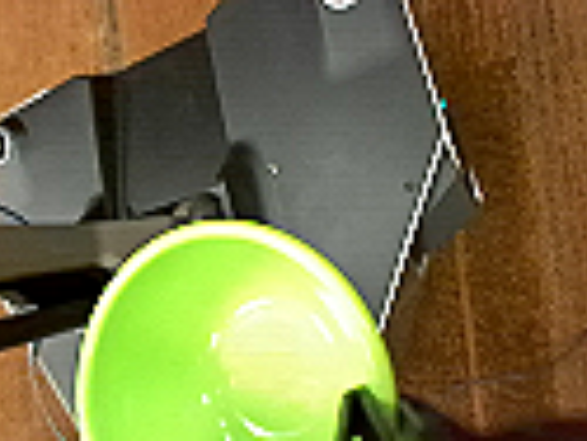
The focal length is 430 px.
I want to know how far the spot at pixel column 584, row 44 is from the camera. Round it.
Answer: 59 cm
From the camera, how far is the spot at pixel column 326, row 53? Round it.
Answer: 44 cm
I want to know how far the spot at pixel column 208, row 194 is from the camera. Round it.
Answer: 49 cm
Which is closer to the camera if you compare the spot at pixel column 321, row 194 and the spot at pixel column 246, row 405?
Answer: the spot at pixel column 246, row 405
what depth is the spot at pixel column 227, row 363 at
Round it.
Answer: 18 cm
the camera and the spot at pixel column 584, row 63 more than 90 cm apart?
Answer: no
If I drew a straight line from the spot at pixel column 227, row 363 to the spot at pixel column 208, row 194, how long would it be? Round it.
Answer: 33 cm
